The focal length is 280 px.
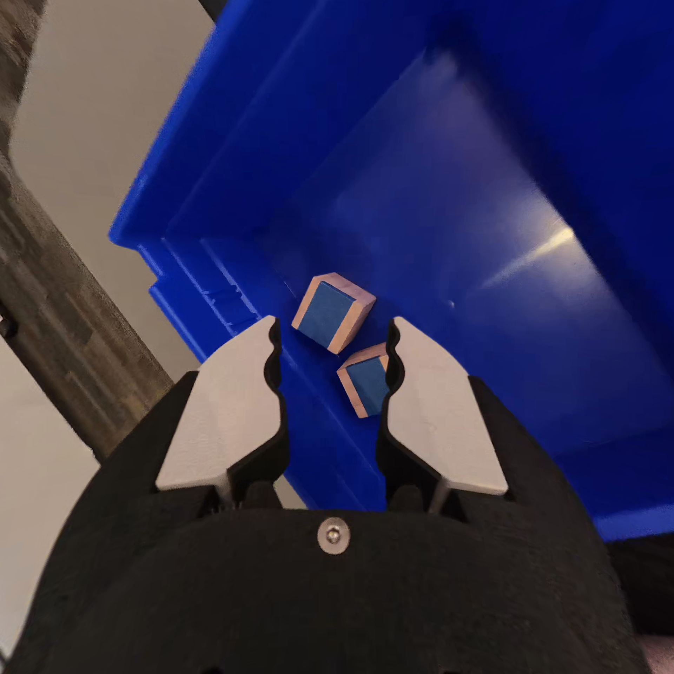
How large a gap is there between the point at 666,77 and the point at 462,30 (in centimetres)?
11.1

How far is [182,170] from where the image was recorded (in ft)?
0.45

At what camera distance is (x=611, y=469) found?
0.553 feet

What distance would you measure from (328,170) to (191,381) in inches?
6.85

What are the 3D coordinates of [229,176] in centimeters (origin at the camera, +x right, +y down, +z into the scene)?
(-6.0, -9.0, 15.8)

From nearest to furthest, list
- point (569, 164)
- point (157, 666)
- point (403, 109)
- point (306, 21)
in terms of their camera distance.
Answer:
point (157, 666) → point (306, 21) → point (569, 164) → point (403, 109)

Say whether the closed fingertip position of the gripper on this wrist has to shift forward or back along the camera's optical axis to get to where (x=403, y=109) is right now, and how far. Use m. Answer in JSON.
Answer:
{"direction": "forward", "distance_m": 0.027}

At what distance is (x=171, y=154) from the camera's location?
0.13 m

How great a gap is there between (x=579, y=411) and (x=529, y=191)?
0.14 metres

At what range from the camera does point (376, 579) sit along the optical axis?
0.04 metres

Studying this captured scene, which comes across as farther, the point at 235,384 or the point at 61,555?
the point at 235,384

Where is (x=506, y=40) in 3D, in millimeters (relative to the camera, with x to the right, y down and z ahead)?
(81, -141, 135)

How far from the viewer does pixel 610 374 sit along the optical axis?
17.2cm

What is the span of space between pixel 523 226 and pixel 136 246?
221 millimetres

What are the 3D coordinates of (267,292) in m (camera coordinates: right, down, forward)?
(-0.052, -0.033, 0.211)

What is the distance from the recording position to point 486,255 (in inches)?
6.99

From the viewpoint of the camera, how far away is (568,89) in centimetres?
12.2

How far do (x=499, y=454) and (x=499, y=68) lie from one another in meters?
0.20

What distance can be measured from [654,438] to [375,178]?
23.3 cm

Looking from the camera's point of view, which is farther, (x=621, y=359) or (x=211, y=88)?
(x=621, y=359)

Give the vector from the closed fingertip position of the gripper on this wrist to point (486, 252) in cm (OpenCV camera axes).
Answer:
(9.4, -4.5, 3.3)

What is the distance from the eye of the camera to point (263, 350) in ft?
0.33

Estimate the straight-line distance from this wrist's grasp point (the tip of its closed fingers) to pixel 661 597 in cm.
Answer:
28.4

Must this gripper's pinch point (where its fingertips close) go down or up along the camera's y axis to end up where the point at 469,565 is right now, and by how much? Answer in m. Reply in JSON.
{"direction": "down", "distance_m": 0.045}

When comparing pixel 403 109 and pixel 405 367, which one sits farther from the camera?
pixel 403 109

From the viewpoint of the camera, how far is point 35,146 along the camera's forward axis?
0.955 ft

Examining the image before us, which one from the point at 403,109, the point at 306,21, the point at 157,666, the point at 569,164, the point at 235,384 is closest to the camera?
the point at 157,666
